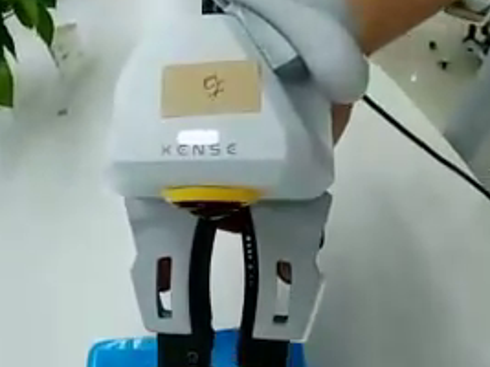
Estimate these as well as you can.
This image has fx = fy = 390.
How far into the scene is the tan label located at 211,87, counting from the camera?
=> 3.8 inches.
